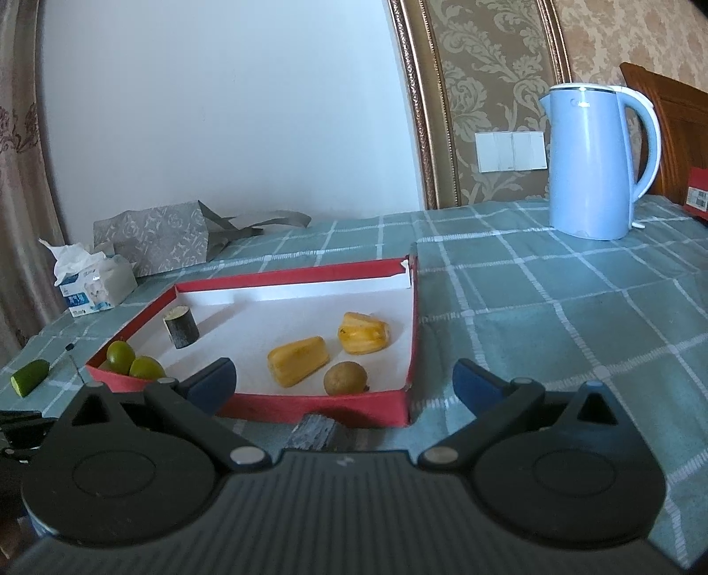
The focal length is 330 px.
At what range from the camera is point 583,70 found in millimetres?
553

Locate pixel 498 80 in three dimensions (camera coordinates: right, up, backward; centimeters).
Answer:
(34.2, 44.2, -57.4)

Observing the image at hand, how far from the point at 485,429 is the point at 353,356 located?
20.8cm

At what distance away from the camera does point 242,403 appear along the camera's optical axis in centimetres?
20.8

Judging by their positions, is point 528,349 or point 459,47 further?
point 459,47

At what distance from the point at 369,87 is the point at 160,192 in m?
0.654

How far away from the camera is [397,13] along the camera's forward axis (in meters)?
0.524

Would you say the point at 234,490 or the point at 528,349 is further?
the point at 528,349

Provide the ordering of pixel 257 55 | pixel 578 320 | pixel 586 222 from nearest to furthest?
pixel 578 320
pixel 586 222
pixel 257 55

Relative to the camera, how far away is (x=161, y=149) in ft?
2.610

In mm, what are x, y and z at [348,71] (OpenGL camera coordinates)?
(10, 505, -683)

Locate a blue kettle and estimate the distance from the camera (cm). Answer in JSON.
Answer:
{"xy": [594, 162], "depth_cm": 35.3}

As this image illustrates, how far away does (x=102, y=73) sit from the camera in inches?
27.26

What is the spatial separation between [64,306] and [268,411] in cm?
121.8

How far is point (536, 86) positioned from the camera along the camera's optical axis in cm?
56.4

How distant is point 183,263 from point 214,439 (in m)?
0.575

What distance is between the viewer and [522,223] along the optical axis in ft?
1.578

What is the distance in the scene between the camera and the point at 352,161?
776 mm
